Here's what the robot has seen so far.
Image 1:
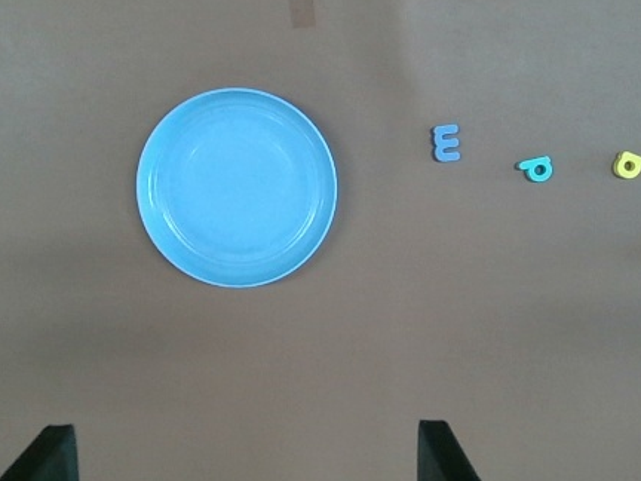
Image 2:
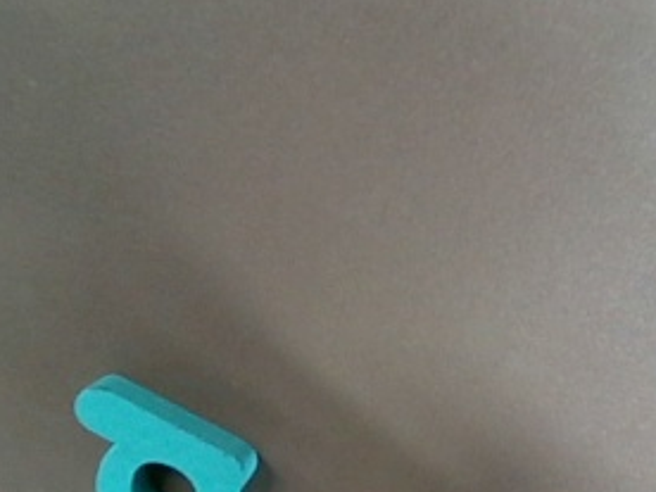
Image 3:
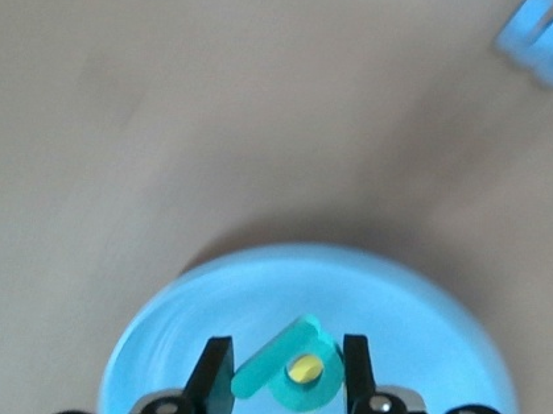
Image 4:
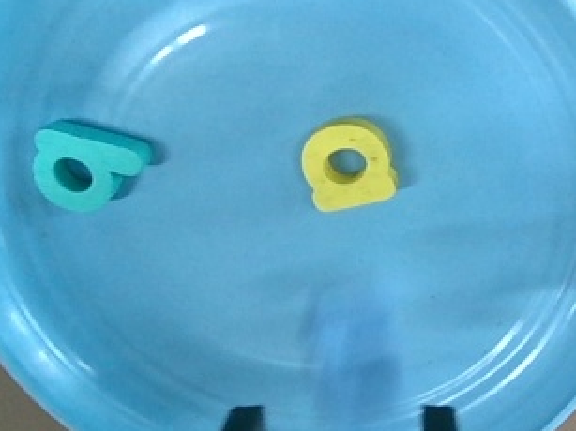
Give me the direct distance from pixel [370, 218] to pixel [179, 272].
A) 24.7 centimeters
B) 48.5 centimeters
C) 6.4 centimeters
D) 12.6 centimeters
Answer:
C
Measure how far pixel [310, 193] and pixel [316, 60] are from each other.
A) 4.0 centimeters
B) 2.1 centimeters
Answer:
A
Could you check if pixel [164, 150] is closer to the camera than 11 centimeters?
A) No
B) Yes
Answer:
A
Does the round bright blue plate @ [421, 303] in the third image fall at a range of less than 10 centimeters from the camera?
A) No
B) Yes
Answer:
A
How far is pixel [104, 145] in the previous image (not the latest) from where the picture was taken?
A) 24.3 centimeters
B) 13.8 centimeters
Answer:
A
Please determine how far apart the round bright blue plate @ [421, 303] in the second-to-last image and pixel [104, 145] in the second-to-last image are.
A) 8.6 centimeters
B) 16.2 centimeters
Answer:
B
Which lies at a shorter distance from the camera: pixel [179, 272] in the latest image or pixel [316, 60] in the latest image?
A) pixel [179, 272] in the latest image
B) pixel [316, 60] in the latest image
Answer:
B
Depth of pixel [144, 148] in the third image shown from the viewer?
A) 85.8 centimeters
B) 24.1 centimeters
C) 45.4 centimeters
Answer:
B
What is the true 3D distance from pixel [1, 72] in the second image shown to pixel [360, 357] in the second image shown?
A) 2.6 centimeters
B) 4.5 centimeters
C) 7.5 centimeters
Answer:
C
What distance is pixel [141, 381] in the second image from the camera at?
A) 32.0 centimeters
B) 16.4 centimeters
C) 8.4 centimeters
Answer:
B
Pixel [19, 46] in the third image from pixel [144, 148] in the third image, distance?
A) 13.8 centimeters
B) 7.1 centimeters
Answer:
B
